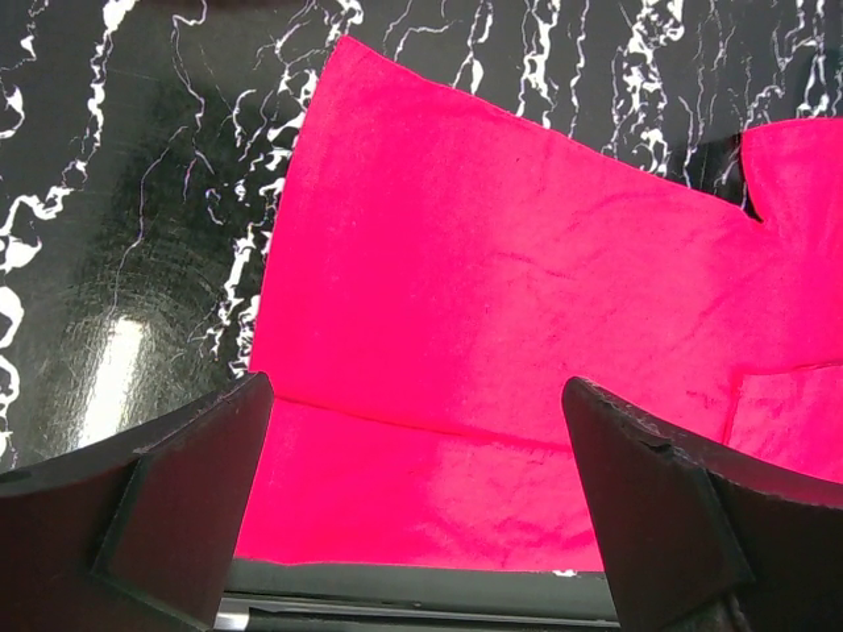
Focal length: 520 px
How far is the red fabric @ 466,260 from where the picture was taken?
381 millimetres, roughly.
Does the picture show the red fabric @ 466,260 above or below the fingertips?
In the picture, the red fabric @ 466,260 is above the fingertips.
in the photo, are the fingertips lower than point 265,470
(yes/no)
No.
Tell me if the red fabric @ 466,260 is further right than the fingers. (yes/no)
yes
